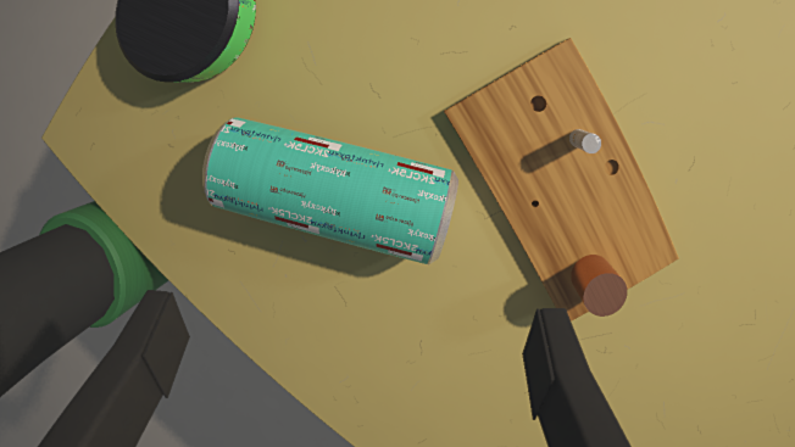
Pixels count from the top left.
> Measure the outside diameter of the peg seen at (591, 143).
0.4 in
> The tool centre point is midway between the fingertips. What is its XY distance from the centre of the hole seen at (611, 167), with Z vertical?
4.6 in
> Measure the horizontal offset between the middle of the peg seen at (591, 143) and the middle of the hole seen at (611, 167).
1.1 in
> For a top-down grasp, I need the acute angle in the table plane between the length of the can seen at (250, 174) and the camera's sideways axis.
14°
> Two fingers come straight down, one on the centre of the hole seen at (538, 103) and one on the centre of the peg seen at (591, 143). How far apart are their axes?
1.2 in
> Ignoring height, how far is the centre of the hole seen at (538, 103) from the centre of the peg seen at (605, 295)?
4.2 in
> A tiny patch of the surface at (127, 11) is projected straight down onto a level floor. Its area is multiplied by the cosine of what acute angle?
0°
